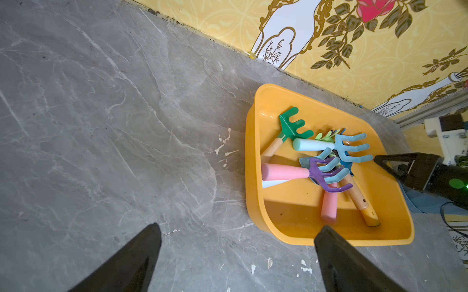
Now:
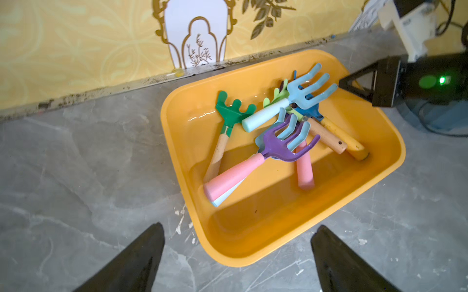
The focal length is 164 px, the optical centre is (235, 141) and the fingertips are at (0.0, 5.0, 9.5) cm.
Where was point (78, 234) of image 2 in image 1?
[145, 105]
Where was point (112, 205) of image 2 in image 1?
[176, 103]
